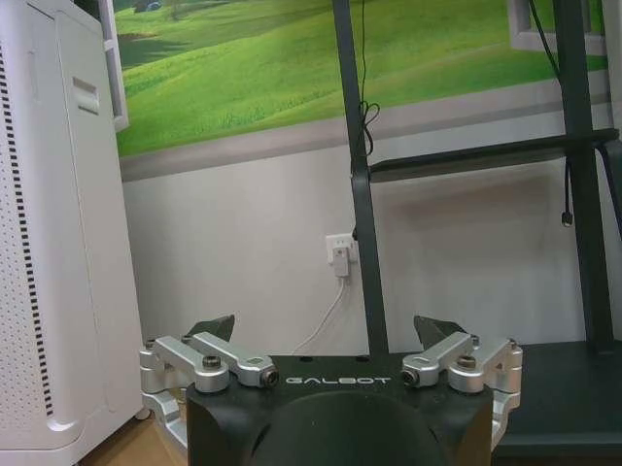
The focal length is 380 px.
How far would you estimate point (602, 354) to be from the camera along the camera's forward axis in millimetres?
883

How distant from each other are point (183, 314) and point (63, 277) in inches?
20.28

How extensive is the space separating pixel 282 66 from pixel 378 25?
0.294m

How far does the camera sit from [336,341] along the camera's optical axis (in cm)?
114.4

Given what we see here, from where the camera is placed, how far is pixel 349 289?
1.127 metres

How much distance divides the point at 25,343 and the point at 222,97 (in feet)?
2.697

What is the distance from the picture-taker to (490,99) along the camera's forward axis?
101.5 centimetres

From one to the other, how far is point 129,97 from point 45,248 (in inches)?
27.11

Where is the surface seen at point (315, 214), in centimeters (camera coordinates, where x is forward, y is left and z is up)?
(113.4, -2.6, 6.5)

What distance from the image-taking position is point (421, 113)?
41.44 inches

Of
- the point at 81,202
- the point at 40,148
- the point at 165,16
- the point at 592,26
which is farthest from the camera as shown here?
the point at 165,16

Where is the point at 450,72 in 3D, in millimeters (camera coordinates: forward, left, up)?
(1030, -392, 447)

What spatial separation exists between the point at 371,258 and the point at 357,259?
29.3cm

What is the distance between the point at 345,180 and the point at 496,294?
0.525m

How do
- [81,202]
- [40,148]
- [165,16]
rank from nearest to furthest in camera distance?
[40,148] < [81,202] < [165,16]

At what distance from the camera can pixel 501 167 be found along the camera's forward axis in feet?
3.326

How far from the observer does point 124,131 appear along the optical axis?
1.242 meters

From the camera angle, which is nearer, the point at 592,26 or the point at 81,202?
the point at 81,202

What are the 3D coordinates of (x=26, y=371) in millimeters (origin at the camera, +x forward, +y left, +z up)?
(736, 545, -264)

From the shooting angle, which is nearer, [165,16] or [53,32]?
[53,32]

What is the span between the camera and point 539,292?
1.019 meters

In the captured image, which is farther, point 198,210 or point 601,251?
point 198,210

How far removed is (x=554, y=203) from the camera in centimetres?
99.9
